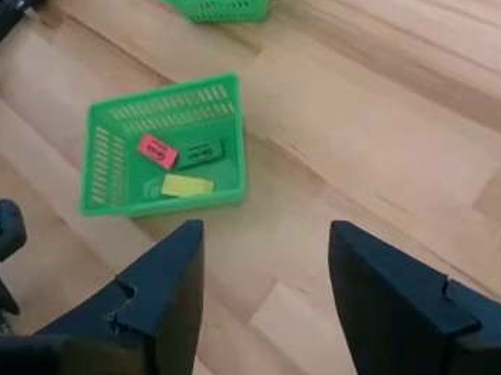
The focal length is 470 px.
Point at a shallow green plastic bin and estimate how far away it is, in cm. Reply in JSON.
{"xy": [189, 112], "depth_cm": 45.3}
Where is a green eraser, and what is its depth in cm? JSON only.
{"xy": [201, 153], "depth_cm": 45.3}
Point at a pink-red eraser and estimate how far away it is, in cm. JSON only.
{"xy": [153, 148], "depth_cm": 46.8}
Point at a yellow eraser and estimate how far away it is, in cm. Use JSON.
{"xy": [176, 183], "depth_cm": 44.4}
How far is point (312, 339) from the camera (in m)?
0.364
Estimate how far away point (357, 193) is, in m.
0.395
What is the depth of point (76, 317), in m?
0.062
